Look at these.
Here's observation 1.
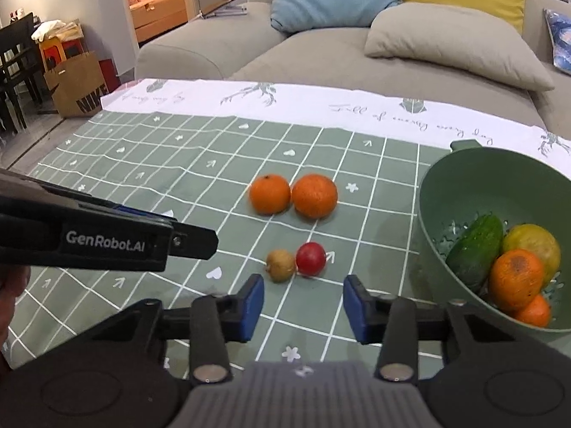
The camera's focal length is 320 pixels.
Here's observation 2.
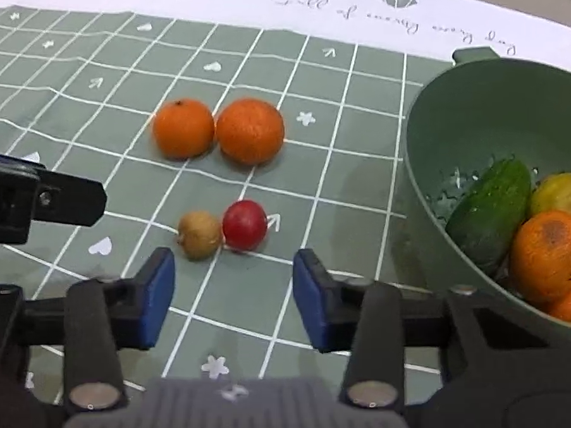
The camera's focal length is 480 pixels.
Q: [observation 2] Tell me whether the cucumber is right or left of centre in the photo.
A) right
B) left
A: A)
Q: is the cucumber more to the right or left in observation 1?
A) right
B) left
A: A)
